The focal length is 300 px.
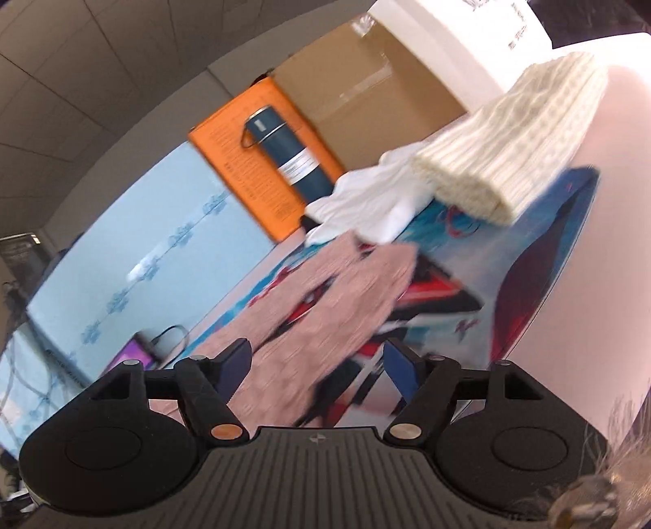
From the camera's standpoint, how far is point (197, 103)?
3.475 metres

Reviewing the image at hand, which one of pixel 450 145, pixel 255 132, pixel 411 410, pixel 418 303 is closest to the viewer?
pixel 411 410

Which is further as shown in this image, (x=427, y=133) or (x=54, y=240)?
(x=54, y=240)

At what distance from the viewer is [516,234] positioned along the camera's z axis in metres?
0.174

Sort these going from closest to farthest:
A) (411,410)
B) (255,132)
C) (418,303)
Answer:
(411,410) < (418,303) < (255,132)

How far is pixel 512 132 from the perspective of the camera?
0.614 ft

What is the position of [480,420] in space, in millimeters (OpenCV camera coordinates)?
(37, 34, 55)

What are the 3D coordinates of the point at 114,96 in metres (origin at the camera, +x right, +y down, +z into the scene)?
(-2.105, -1.835, 2.282)

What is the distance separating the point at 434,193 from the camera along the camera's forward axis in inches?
10.04

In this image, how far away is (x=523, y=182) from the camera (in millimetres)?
155

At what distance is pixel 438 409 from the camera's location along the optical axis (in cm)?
6.4

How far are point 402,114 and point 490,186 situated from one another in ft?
1.350

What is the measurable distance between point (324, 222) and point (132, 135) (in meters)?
4.207

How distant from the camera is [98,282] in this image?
442 mm

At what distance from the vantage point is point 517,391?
0.070m

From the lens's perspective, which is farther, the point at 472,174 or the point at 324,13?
the point at 324,13

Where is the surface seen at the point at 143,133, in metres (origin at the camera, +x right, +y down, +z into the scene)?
(-2.323, -1.869, 3.352)

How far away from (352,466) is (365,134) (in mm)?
560

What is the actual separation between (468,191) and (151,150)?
4277mm

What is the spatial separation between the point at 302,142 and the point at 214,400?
49.5 centimetres

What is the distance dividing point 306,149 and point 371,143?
126mm

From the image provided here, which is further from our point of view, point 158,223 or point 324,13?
point 324,13

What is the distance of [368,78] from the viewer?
1.551 feet
